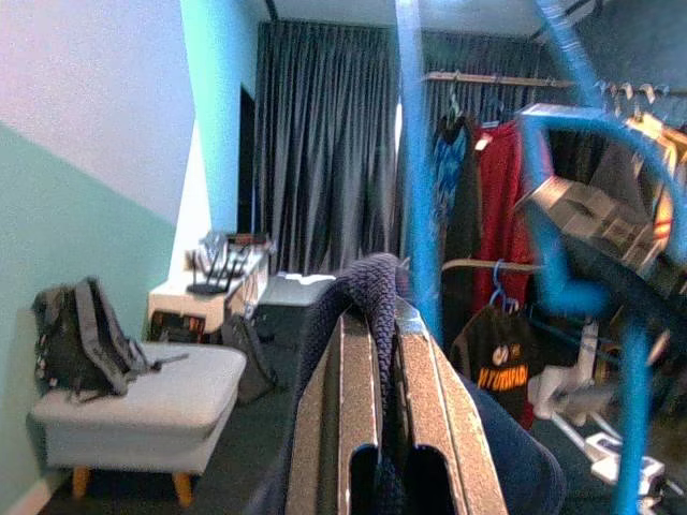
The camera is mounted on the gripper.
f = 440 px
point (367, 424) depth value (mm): 67
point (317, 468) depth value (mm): 64
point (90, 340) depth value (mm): 1161
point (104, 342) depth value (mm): 1233
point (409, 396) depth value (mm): 72
